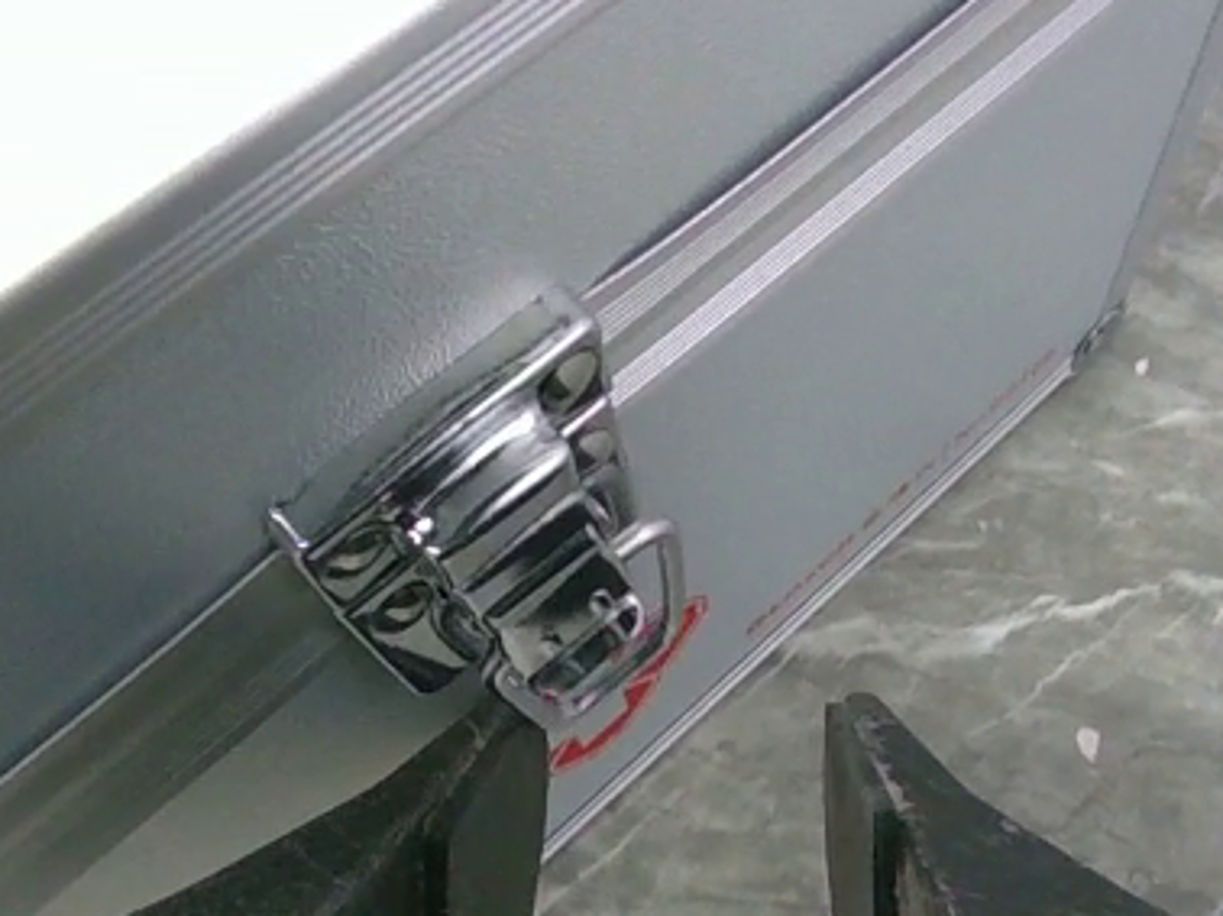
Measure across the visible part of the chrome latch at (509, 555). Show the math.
Physical size ≈ 2.7 cm
Opposite edges: (373, 649), (626, 476)
Apparent size = √((626 − 373)² + (649 − 476)²) = 306 px
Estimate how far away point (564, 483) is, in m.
0.103
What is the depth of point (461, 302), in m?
0.088
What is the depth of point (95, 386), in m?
0.070
